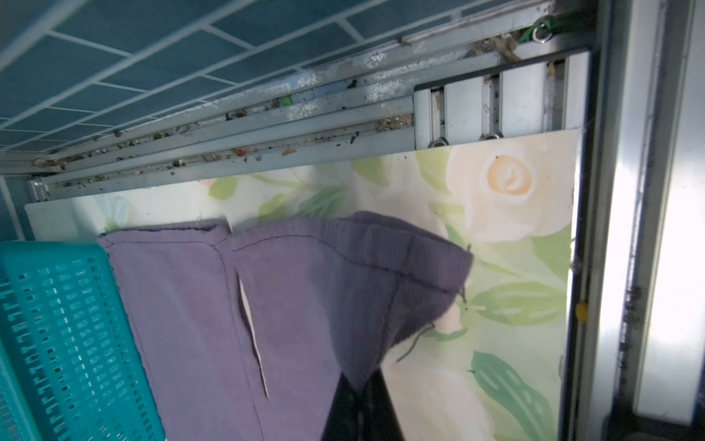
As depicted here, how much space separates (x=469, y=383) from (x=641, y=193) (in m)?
0.135

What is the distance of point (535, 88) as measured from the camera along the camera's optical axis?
136mm

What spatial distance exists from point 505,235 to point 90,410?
451mm

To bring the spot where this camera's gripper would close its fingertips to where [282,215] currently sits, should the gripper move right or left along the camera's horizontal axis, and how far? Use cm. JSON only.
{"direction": "left", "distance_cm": 5.9}

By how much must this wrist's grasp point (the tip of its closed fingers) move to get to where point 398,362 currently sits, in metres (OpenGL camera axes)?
(0.032, -0.043, -0.087)

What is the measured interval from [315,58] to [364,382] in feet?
0.699

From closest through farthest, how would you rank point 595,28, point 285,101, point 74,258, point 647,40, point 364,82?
point 647,40
point 595,28
point 364,82
point 285,101
point 74,258

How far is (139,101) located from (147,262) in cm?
16.2

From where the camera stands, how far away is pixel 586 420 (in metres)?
0.140

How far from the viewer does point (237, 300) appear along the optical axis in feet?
0.757

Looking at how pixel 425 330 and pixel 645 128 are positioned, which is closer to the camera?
pixel 645 128

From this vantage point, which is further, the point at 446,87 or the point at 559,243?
the point at 446,87

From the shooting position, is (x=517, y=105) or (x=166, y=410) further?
(x=166, y=410)

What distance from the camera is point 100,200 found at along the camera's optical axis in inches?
12.25

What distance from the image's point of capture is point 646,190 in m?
0.114

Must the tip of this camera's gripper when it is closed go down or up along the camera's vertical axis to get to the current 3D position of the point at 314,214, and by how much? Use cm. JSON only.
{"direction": "up", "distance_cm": 5.9}

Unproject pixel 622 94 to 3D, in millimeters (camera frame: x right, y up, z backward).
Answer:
(121, 56, -112)

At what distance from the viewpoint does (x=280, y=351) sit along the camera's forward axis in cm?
21.7

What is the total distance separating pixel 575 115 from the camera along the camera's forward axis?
0.422 ft

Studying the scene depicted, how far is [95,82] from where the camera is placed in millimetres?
190

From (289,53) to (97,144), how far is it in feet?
1.171

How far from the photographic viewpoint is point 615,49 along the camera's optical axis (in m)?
0.115

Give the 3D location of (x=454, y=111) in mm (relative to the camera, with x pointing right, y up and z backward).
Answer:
(63, 67, -155)

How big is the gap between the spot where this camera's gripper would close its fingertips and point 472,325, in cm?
9.6

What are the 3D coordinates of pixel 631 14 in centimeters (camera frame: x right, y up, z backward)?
(12.0, 8.6, -10.7)

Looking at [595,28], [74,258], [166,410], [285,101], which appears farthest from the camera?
[166,410]

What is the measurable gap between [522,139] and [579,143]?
0.025 m
